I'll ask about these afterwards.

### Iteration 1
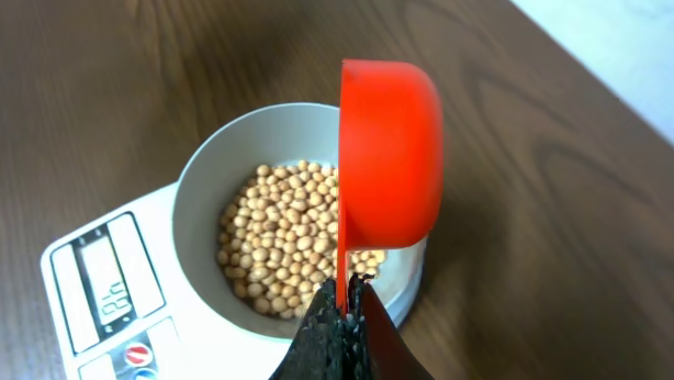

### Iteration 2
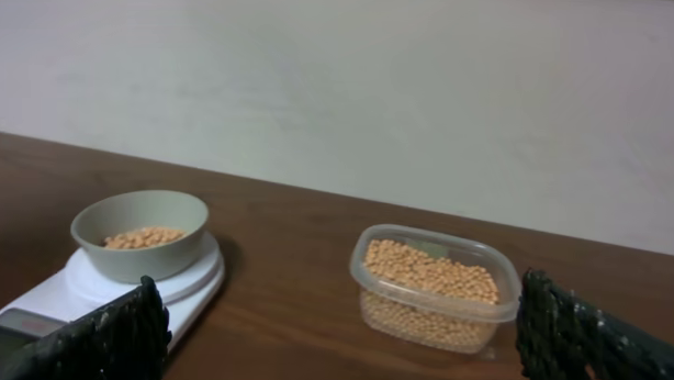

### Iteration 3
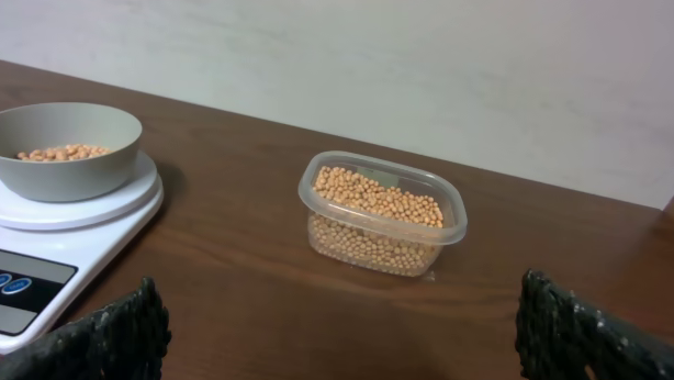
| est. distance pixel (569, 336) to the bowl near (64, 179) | 329 mm |
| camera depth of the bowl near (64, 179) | 272 mm |
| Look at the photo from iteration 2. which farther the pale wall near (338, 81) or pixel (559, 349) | the pale wall near (338, 81) |
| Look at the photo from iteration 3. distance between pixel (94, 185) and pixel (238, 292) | 150 mm |
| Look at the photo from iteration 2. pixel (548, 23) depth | 506 mm |
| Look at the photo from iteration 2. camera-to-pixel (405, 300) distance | 314 mm |
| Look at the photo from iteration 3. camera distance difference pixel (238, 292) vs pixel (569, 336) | 230 mm |
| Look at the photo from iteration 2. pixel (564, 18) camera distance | 500 mm |
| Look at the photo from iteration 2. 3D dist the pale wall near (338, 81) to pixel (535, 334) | 547 mm |
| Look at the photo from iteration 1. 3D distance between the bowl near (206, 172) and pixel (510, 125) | 254 mm |
